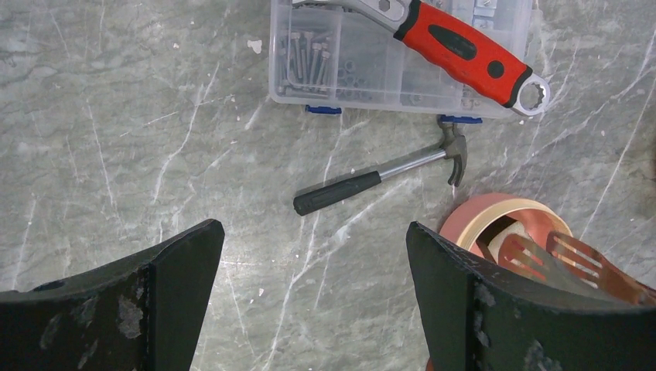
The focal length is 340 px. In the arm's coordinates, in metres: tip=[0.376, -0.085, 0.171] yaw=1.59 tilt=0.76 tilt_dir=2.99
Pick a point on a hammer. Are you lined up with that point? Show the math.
Hammer: at (336, 192)
Going straight down, the gripper lands at: (292, 182)
Offset right in the picture ≈ 0.038 m
Offset up in the picture ≈ -0.008 m
Picture right, in the arm's axes = (cos(yaw), sin(yaw)) = (cos(1.59), sin(1.59)) = (-0.019, 1.000)
Picture up, in the arm's axes = (-sin(yaw), cos(yaw)) = (-1.000, -0.019)
Move = offset right × picture right + offset up × picture up = 0.038 × (-0.019, 1.000) + (-0.008) × (-1.000, -0.019) = (0.007, 0.038) m
Target = tip + move = (0.376, -0.085) + (0.007, 0.038) = (0.383, -0.047) m
Distance to move = √(0.007² + 0.038²) = 0.039 m
Lined up (within 0.02 m)? 0.039 ≥ 0.02, so no
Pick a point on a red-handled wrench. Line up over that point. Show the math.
Red-handled wrench: at (452, 44)
Going straight down, the gripper lands at: (292, 182)
Offset right in the picture ≈ 0.110 m
Offset up in the picture ≈ 0.108 m
Picture right, in the arm's axes = (cos(yaw), sin(yaw)) = (cos(1.59), sin(1.59)) = (-0.019, 1.000)
Picture up, in the arm's axes = (-sin(yaw), cos(yaw)) = (-1.000, -0.019)
Move = offset right × picture right + offset up × picture up = 0.110 × (-0.019, 1.000) + 0.108 × (-1.000, -0.019) = (-0.110, 0.108) m
Target = tip + move = (0.376, -0.085) + (-0.110, 0.108) = (0.266, 0.023) m
Distance to move = √((-0.110)² + 0.108²) = 0.154 m
Lined up to begin with (within 0.02 m)? 0.154 ≥ 0.02, so no
